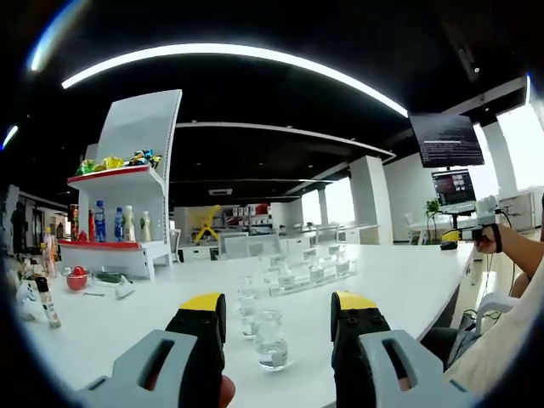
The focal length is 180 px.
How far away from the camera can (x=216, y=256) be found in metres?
2.418

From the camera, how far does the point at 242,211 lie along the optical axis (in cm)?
608.3

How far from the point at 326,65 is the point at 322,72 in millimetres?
115

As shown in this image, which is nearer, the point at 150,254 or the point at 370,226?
the point at 150,254

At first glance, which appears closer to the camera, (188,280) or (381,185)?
(188,280)

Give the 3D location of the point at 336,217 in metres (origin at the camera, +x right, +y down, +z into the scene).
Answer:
(2.014, 0.363, 5.981)

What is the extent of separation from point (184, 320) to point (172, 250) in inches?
86.95

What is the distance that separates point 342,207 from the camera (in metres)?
5.804

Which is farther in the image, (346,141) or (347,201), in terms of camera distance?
(347,201)

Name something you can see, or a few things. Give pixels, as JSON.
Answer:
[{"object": "clear reagent rack", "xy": [310, 274]}, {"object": "clear reagent bottle", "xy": [271, 339]}]

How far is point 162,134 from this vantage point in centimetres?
100.0

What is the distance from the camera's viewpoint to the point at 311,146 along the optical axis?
4.028 m

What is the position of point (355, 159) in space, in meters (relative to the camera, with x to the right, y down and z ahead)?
(2.261, -1.369, 4.755)

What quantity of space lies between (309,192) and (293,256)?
19.442 feet

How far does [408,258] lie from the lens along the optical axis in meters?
0.609

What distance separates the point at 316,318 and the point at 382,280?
0.281 meters

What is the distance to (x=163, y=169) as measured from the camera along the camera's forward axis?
0.981 meters

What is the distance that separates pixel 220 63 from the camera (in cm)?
164.6
